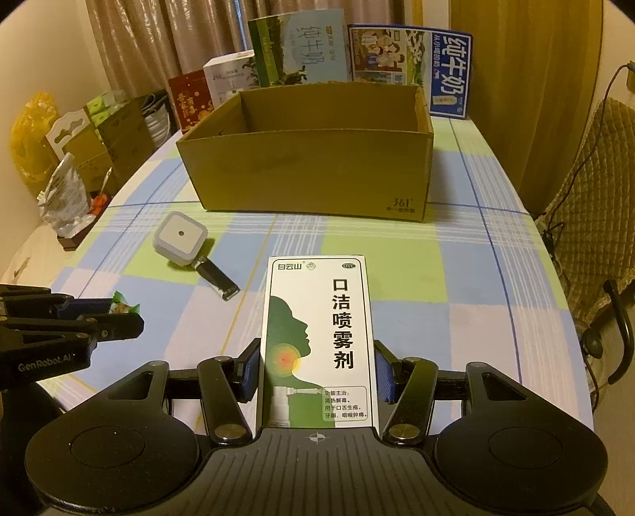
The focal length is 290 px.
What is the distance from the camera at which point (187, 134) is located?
36.9 centimetres

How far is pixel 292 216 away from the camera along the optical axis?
0.41m

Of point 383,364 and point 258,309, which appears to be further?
point 258,309

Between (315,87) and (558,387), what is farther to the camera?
(315,87)

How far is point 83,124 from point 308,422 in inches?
71.34

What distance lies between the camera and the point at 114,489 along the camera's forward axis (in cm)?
3.2

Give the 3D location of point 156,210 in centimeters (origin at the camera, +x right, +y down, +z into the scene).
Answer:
(-29.1, -11.5, 47.5)

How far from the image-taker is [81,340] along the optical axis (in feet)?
0.39

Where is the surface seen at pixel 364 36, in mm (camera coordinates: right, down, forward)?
(106, -522, 492)

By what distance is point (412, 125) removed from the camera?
457 millimetres

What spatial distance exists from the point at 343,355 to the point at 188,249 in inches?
11.78

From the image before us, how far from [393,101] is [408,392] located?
1.616 feet

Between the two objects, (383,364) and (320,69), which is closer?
(383,364)

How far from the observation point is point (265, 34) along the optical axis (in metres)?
0.48

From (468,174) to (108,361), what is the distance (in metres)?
0.60

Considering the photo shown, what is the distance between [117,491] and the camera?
0.105 ft

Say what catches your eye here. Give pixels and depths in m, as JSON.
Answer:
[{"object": "green-and-white spray carton", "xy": [318, 337], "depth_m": 0.127}]

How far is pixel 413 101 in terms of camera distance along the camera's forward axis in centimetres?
42.0
